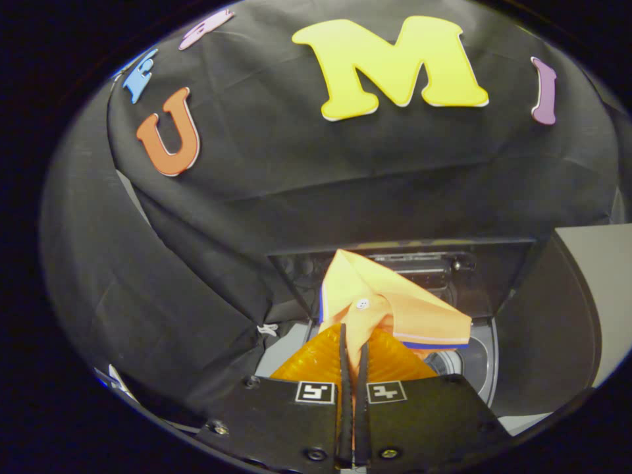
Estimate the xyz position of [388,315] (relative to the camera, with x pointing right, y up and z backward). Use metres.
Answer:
(0.042, -0.055, -0.115)

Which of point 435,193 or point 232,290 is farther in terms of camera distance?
point 232,290

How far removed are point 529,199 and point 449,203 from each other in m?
0.306

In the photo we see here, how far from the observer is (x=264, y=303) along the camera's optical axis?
1059 millimetres

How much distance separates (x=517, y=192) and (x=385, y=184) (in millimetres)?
412

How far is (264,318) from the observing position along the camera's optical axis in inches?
43.63

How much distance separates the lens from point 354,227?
595 millimetres

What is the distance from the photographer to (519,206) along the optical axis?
413mm

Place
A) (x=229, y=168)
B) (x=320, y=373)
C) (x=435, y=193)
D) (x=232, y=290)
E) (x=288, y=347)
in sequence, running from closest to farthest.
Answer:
(x=320, y=373) < (x=435, y=193) < (x=229, y=168) < (x=232, y=290) < (x=288, y=347)

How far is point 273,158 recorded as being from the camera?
1.596 feet

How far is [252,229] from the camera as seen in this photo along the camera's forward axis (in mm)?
684

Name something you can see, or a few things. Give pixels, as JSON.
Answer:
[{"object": "orange shirt", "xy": [390, 306]}, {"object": "washing machine", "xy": [478, 359]}]

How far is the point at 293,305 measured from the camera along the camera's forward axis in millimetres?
1089

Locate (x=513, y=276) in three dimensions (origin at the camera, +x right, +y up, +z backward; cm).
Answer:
(25.8, -6.2, -18.4)

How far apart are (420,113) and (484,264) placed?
1.198ft

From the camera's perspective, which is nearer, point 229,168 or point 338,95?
point 338,95

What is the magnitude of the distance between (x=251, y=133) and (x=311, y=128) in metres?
0.152

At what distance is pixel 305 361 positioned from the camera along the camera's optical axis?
8.8 centimetres
